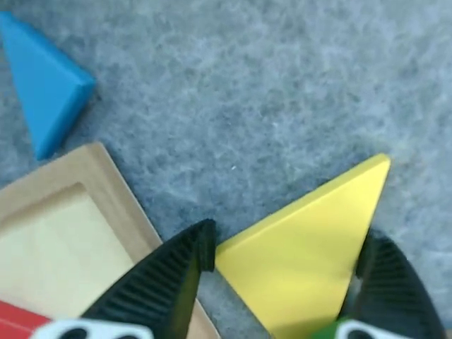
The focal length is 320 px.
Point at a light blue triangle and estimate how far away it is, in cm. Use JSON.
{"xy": [54, 88], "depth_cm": 9.9}
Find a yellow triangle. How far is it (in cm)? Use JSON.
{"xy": [289, 264], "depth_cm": 11.0}
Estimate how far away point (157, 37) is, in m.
0.101
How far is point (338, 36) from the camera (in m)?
0.095
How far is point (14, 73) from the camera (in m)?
0.100
